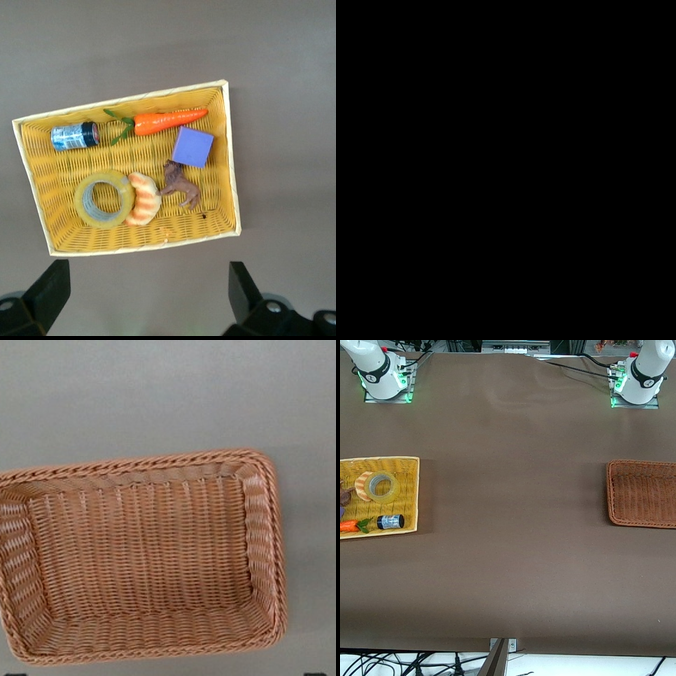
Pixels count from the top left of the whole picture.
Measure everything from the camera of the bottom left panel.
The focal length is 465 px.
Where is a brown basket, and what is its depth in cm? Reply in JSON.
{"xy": [259, 530], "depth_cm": 56.3}
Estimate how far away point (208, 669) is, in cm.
62.2
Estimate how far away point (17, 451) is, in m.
0.572
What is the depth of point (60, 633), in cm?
60.1
